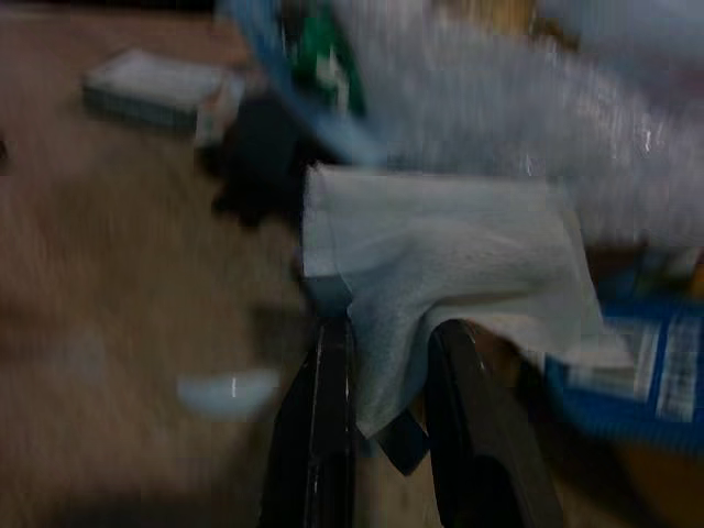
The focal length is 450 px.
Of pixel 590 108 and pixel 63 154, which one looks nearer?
pixel 590 108

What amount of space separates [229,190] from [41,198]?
0.100 meters

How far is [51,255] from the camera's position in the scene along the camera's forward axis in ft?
0.674

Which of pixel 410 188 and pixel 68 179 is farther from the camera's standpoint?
pixel 68 179

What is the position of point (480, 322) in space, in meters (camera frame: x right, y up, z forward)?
(0.029, -0.015, 0.101)

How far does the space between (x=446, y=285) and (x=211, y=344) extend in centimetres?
13.1

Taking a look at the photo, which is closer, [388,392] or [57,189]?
[388,392]

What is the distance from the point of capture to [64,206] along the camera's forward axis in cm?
23.3

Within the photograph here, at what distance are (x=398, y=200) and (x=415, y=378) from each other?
4.1 centimetres

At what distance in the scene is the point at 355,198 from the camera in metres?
0.104

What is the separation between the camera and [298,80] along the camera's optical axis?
0.185 metres

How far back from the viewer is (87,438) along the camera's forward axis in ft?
0.488

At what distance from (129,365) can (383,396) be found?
4.86 inches

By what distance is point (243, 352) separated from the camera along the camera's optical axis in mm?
193

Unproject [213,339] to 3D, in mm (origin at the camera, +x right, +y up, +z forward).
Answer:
(-61, -36, 196)

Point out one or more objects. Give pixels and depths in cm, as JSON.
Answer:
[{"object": "crumpled white tissue", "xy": [441, 254], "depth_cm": 9.7}]

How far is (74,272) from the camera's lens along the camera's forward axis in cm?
20.2

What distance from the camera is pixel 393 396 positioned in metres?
0.096
